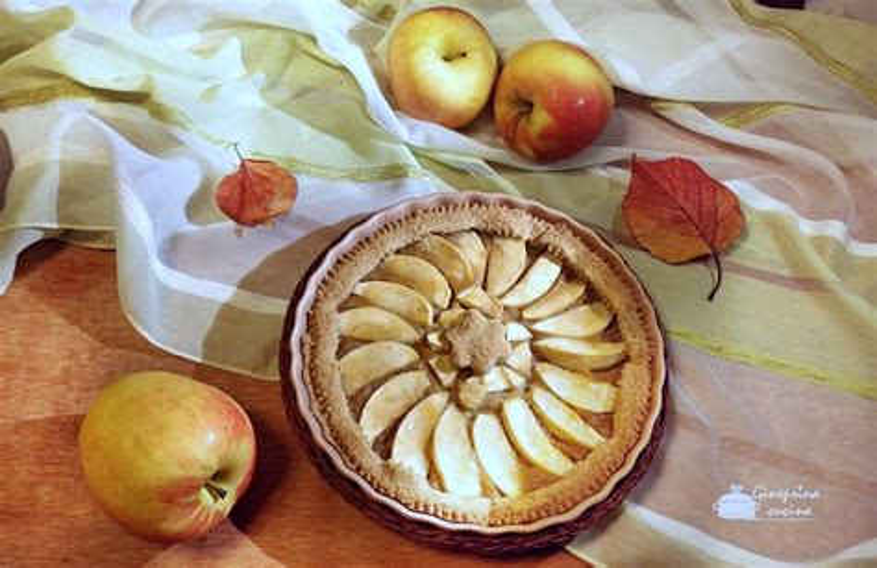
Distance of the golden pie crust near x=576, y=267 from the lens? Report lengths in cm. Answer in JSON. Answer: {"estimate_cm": 111.7}
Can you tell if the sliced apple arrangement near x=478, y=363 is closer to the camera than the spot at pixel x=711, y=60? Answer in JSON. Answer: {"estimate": true}
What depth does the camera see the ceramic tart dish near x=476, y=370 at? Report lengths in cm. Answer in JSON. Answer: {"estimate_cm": 106.7}
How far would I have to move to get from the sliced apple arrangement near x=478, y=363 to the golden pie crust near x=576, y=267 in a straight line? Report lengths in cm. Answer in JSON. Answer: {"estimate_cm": 11.0}
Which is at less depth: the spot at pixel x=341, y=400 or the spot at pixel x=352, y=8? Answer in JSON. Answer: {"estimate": "spot at pixel x=341, y=400"}
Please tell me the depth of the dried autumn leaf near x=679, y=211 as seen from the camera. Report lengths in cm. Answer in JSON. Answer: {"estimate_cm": 117.2}
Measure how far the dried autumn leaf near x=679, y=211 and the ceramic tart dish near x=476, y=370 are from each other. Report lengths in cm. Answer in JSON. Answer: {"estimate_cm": 21.6}
